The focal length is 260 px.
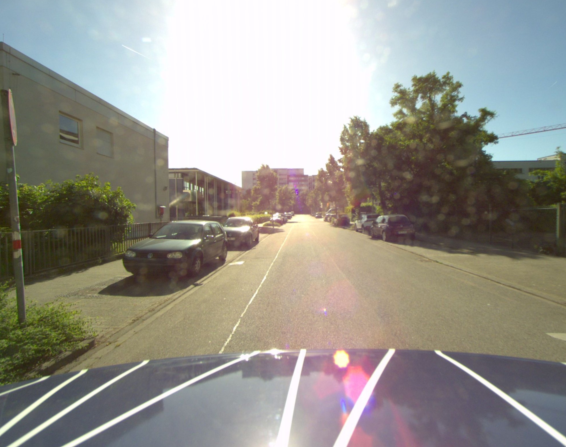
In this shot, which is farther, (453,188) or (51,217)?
(453,188)

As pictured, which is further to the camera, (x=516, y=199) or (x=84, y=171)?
(x=516, y=199)

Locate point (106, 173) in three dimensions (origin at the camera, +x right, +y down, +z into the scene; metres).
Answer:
(-10.28, -2.98, 16.40)

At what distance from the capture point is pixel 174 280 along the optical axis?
6.55 m

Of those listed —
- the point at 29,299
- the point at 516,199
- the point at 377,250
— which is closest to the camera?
the point at 29,299

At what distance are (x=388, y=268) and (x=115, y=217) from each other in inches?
381

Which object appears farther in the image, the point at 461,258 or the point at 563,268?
the point at 461,258

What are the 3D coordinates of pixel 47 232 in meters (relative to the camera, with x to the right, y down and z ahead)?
(-7.37, 0.26, 8.94)

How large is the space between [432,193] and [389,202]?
22.2 feet

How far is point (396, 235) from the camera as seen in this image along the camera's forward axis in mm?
13741

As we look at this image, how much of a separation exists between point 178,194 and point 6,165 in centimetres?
2230

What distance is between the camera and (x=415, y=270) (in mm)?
7777

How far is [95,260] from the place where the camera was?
888 centimetres

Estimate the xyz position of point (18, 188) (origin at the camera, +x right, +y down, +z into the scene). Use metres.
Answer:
(-10.59, -1.41, 11.53)

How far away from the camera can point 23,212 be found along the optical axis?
9.68m

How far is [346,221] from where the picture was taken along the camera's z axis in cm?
3187

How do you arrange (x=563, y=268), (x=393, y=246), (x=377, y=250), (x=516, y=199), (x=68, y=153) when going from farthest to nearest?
(x=516, y=199), (x=68, y=153), (x=393, y=246), (x=377, y=250), (x=563, y=268)

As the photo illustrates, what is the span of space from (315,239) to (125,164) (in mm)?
13359

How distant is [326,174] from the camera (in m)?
37.3

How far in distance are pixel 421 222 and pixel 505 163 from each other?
37.6 metres

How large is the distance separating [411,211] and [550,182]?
13.8 metres

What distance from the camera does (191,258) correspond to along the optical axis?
689cm

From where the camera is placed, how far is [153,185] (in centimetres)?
2116
